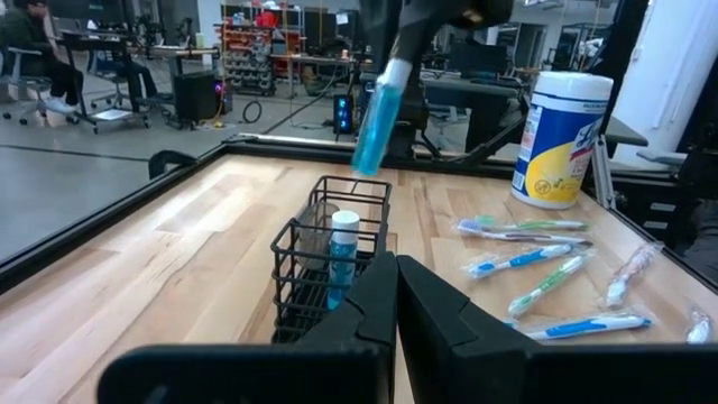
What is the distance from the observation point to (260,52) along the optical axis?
444.1cm

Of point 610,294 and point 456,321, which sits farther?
point 610,294

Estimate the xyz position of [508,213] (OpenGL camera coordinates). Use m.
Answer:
(0.237, -0.013, -0.587)

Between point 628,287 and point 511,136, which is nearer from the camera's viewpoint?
point 628,287

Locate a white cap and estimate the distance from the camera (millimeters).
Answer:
(346, 221), 331 millimeters

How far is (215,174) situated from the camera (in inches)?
25.89

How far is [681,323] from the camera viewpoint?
0.38m

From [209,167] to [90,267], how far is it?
12.84 inches

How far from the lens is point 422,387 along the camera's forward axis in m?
0.08

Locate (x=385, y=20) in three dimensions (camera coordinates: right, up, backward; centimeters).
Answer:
(1.7, 13.9, -27.2)

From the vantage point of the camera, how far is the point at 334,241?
13.09 inches

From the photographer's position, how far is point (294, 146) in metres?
0.81

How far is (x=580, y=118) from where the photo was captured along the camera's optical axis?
552mm

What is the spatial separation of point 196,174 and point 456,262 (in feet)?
1.56

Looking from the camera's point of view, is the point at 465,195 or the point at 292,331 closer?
the point at 292,331

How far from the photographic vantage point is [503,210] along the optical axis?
0.60 metres

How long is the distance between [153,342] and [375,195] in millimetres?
382

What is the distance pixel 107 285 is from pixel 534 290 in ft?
1.52
